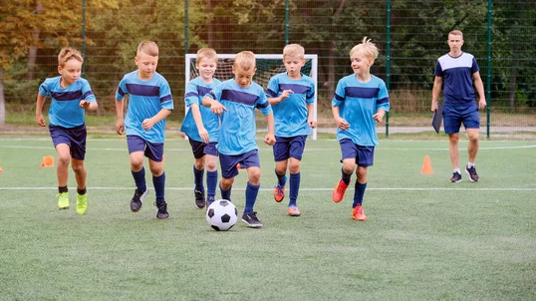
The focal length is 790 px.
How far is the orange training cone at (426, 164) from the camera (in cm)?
1132.0
